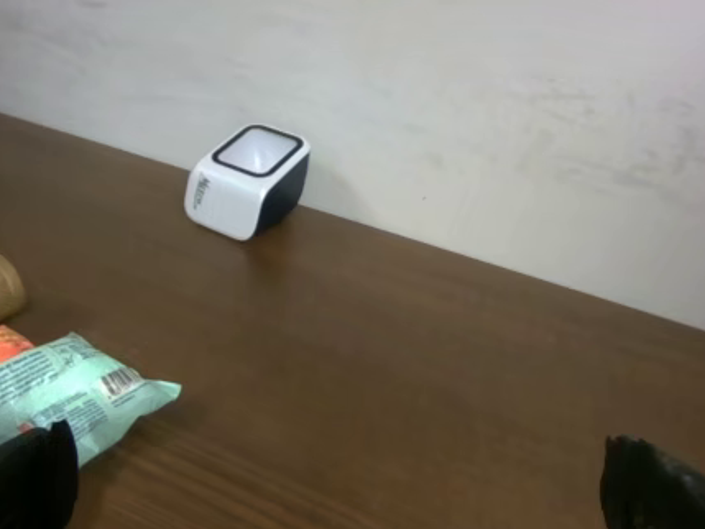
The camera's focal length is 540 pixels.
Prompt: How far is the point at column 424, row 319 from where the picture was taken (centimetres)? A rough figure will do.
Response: 49 cm

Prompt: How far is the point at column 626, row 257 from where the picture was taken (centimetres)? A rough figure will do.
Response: 59 cm

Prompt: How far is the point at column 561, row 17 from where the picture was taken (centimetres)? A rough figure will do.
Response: 51 cm

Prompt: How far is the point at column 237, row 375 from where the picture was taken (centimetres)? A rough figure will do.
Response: 37 cm

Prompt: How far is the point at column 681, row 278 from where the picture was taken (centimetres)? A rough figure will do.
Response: 58 cm

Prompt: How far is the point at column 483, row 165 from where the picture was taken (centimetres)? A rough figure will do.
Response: 59 cm

